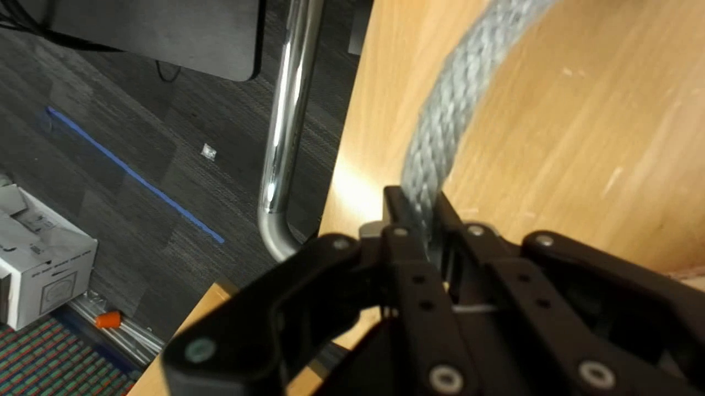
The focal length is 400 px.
**Question:** Is it more than 250 cm from the camera to the spot at <329, 62>? True or false?
**Answer:** False.

**Question:** What depth does the camera see the spot at <209, 328> at?
**Answer:** 9 cm.

**Question:** Is the spot at <95, 324> more distant from the camera than 430 cm? True or false?
**Answer:** False.

**Question:** What is the Euclidean distance between the spot at <674, 115> and the spot at <68, 94>?
**Answer:** Just about 202 cm.

